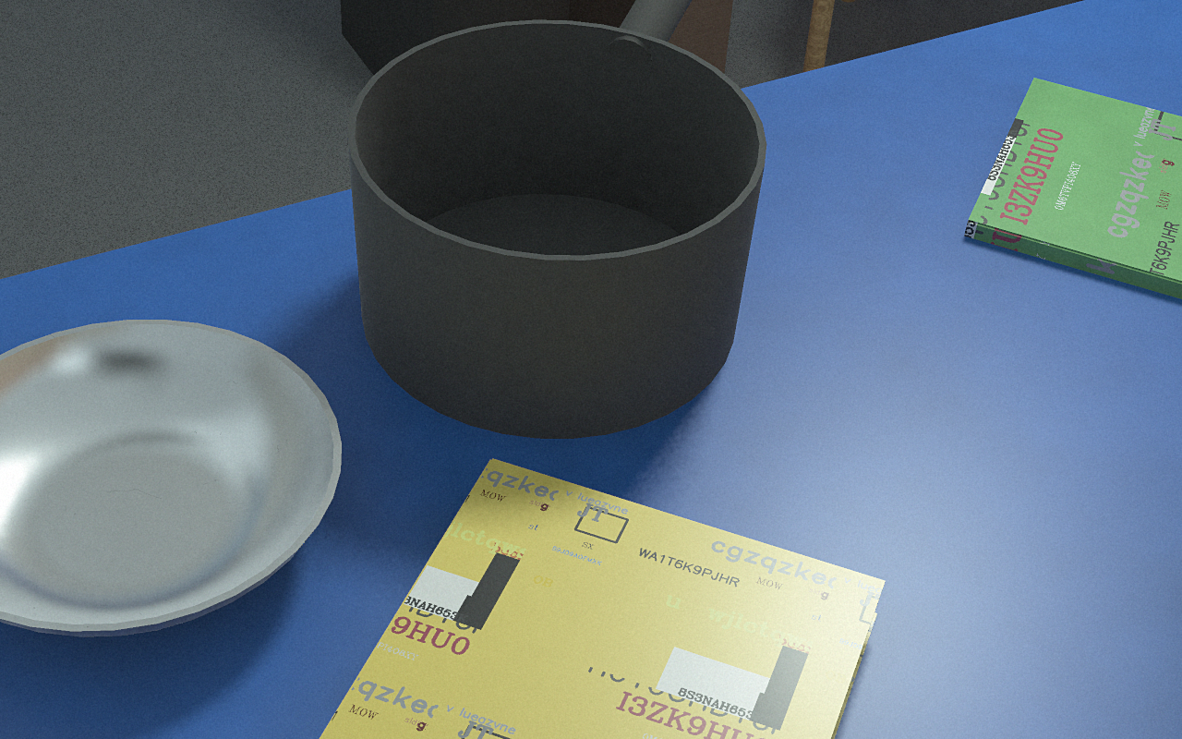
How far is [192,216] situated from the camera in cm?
231.2

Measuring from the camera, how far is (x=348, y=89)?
8.366 ft

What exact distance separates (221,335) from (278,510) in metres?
0.082

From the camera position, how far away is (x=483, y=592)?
0.638 meters

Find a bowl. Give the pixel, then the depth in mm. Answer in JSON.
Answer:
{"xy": [152, 474], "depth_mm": 694}

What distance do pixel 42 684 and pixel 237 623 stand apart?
0.070m

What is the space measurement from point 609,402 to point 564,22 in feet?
0.593

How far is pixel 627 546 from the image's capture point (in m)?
0.658

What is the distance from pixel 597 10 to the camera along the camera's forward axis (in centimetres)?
231.2

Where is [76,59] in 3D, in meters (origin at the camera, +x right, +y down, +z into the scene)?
(-0.743, -0.447, 2.570)

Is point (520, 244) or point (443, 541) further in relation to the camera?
point (520, 244)

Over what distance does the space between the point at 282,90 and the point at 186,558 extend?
76.98 inches

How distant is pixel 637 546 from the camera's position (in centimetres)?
65.9

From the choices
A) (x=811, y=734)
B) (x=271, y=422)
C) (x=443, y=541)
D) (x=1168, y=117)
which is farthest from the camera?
(x=1168, y=117)

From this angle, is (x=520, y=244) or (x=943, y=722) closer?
(x=943, y=722)

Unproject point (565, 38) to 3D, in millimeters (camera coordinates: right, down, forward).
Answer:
(-11, -147, 789)

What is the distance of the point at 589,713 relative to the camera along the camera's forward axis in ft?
1.972

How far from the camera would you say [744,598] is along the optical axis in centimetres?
64.3
